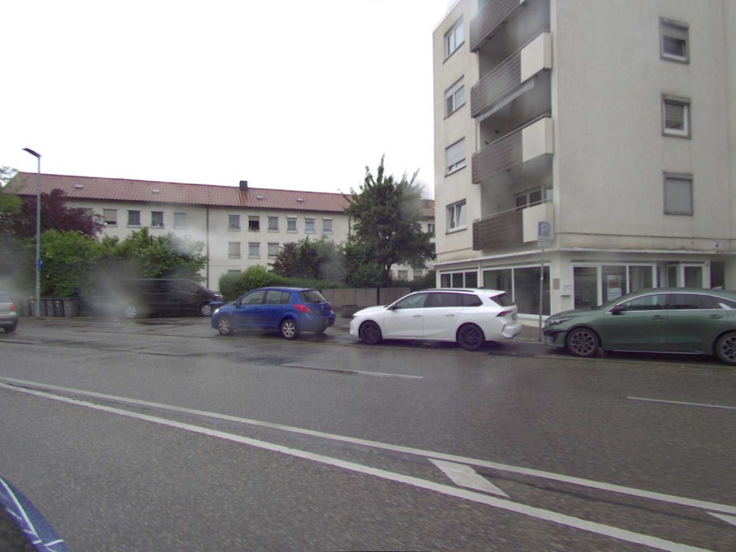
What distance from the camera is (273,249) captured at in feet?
153

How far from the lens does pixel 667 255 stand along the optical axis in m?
16.0

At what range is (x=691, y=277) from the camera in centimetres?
1721

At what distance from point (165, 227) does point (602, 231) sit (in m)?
38.8

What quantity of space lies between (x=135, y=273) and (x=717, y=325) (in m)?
25.3

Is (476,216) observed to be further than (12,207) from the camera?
No

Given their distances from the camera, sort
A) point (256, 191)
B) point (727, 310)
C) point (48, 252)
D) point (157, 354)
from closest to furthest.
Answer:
point (727, 310), point (157, 354), point (48, 252), point (256, 191)

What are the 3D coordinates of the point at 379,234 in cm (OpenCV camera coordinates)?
(73, -263, 2975)

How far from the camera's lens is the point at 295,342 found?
516 inches

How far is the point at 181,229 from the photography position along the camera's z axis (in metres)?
43.7

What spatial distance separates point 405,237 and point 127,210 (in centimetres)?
2666

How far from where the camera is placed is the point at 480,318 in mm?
10738

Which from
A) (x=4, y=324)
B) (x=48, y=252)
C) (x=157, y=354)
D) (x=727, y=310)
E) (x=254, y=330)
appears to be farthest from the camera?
(x=48, y=252)

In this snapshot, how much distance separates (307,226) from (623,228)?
118 ft

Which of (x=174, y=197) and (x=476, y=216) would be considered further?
(x=174, y=197)

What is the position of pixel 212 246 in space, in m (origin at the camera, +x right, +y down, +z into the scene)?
(-14.89, -2.71, 44.53)

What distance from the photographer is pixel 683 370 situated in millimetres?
7992

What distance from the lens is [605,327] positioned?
9394mm

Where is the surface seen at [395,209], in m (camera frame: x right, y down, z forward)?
(1.82, -4.23, 29.66)

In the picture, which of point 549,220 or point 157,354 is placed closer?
point 157,354

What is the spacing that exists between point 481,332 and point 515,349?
3.26ft

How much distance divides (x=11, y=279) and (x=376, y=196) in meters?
21.6

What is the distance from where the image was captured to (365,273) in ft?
94.0
